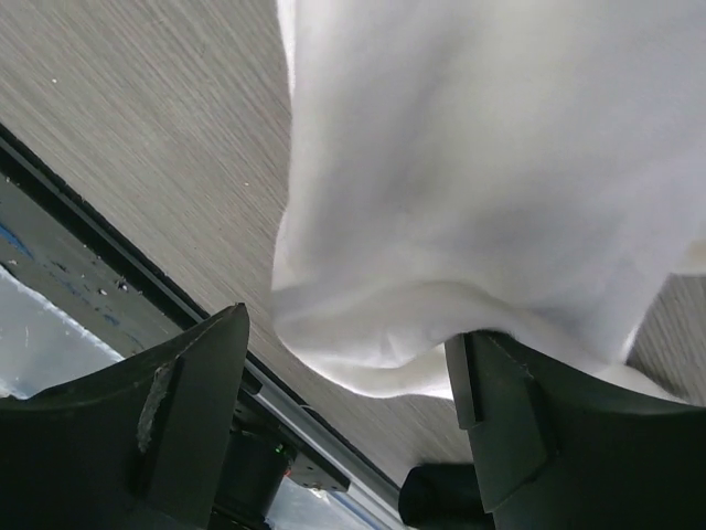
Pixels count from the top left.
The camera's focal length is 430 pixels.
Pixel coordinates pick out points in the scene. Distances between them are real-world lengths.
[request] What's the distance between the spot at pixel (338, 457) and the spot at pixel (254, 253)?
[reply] 25.1 cm.
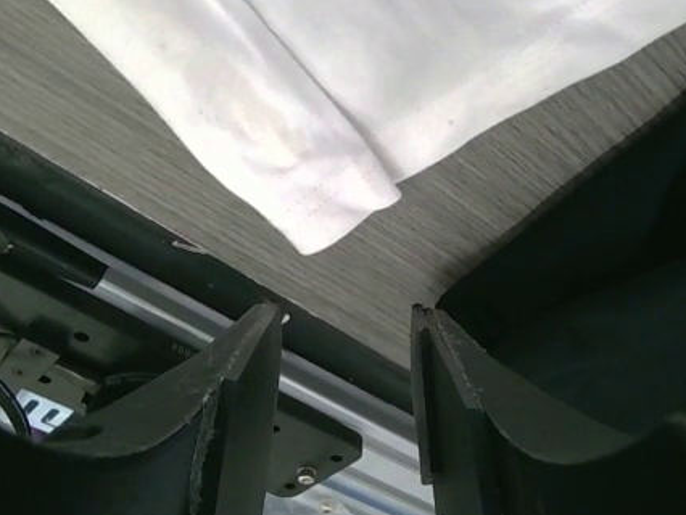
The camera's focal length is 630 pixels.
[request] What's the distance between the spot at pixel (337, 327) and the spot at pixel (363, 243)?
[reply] 5.0 cm.
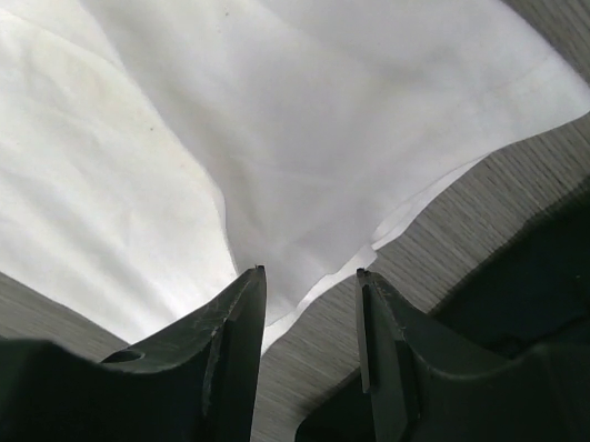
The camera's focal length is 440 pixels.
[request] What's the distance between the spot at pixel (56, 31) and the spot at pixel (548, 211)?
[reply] 20.2 cm.
